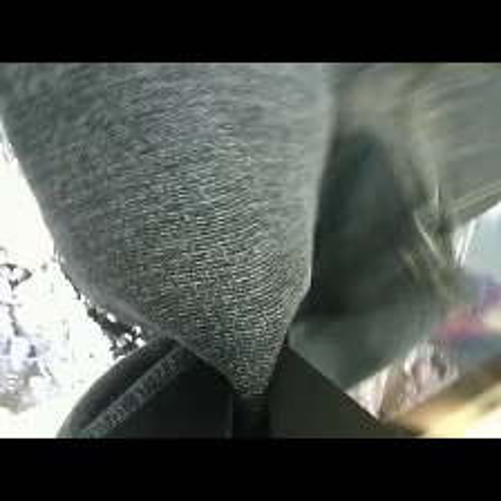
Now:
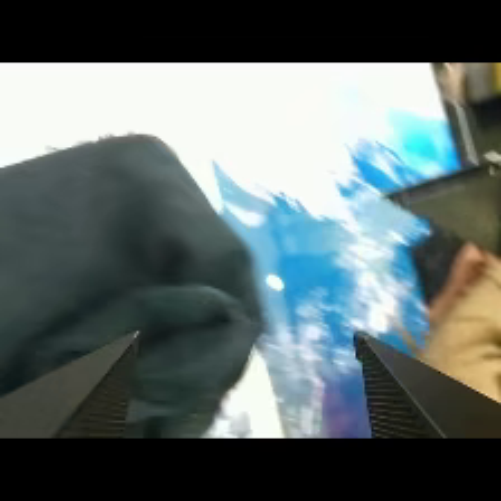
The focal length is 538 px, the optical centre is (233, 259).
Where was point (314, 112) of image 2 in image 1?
out of view
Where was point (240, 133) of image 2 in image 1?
out of view
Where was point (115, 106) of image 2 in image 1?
out of view
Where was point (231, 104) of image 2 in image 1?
out of view
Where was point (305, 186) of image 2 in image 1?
out of view
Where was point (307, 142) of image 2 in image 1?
out of view
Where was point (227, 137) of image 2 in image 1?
out of view
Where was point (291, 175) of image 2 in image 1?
out of view
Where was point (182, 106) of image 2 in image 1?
out of view
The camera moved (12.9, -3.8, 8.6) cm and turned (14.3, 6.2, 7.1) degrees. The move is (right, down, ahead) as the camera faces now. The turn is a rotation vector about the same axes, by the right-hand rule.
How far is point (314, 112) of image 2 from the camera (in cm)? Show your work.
Same point in image 1: out of view, so can't triangulate
Depth ≈ 58.1 cm
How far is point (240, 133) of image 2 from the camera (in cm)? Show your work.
Same point in image 1: out of view, so can't triangulate
Depth ≈ 49.8 cm
